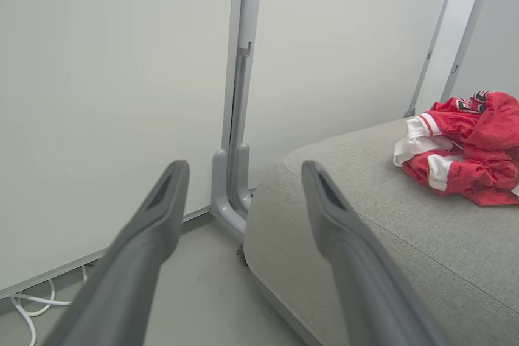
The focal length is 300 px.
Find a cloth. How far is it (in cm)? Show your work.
Location: (472, 152)
Opposite edges: (461, 194), (488, 92)
Apparent span = √((488 - 461)² + (194 - 92)²) = 106 px
Physical span ≈ 13.9 cm
Depth = focal length · physical span / apparent span = 300 · 13.9 / 106 = 39.3 cm
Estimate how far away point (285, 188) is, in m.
0.497
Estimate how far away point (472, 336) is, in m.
0.292
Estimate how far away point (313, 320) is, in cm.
46.2
